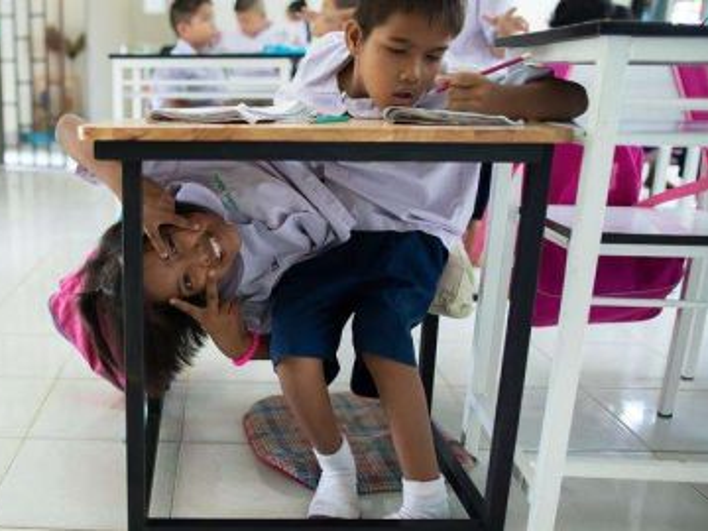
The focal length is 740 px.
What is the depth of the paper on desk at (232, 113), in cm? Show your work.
Edge pixels: (149, 118), (312, 111)
Actual size ≈ 21.9 cm
Size in pixels = √((312 - 149)² + (118 - 111)²) = 163 px
Distance from the camera = focal length · actual size / size in pixels = 740 · 21.9 / 163 = 99.4 cm
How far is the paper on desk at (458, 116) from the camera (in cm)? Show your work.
Edge pixels: (383, 114), (518, 122)
Actual size ≈ 17.9 cm
Size in pixels = √((518 - 383)² + (122 - 114)²) = 135 px
Distance from the camera = focal length · actual size / size in pixels = 740 · 17.9 / 135 = 98.1 cm
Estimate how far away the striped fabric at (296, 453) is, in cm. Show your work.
Edge pixels: (249, 446), (391, 442)
Actual size ≈ 29.2 cm
Size in pixels = √((391 - 249)² + (446 - 442)²) = 142 px
Distance from the camera = focal length · actual size / size in pixels = 740 · 29.2 / 142 = 152.2 cm
